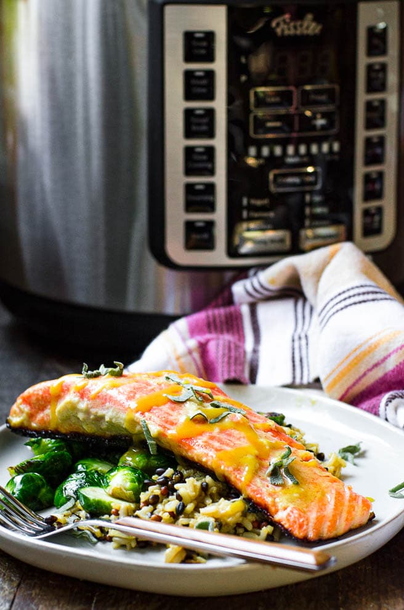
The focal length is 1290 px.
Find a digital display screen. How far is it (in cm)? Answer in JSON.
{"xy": [287, 44], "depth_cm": 79.0}
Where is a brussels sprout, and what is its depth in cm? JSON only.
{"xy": [45, 466], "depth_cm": 64.3}
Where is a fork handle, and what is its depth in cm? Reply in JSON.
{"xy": [228, 545], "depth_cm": 55.2}
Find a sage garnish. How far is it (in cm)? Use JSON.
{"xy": [187, 390], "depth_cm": 64.6}
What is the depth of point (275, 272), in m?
0.823
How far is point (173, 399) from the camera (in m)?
0.638
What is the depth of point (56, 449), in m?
0.659
